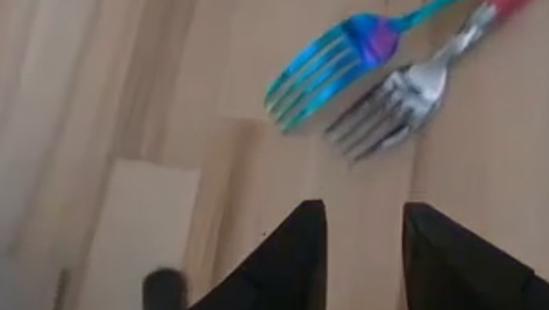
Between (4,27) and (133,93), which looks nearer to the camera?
(133,93)

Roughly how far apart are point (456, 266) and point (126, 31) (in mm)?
241

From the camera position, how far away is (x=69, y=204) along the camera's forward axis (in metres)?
0.268

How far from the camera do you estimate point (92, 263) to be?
0.851ft

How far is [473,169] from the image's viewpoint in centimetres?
23.9

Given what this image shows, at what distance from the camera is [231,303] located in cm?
6.7

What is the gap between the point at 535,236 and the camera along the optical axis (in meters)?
0.228

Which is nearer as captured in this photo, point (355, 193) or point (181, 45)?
point (355, 193)

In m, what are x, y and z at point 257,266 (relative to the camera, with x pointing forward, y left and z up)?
(0.077, 0.002, -0.015)

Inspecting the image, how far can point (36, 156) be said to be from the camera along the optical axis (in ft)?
0.907

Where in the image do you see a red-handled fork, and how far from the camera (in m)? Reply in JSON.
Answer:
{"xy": [456, 50], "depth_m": 0.249}

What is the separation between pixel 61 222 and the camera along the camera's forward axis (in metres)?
0.267

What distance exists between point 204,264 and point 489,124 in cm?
13.7

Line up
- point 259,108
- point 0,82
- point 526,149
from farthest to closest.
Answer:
point 0,82 > point 259,108 > point 526,149

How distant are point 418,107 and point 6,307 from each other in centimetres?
20.0

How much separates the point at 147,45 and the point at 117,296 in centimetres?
11.6

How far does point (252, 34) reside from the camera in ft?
0.891

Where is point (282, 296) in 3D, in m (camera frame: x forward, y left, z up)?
(0.069, -0.001, -0.017)
